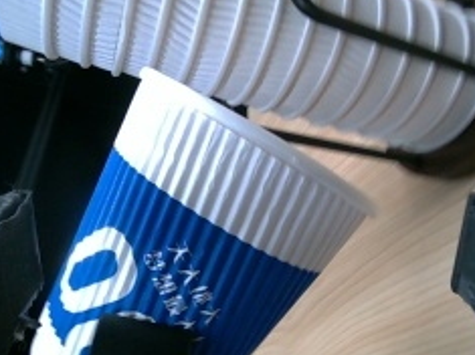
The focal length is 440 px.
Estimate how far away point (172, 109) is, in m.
0.089
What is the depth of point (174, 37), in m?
0.189
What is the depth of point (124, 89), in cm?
142.8
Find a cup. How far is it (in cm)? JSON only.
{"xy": [186, 265], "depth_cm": 9.0}
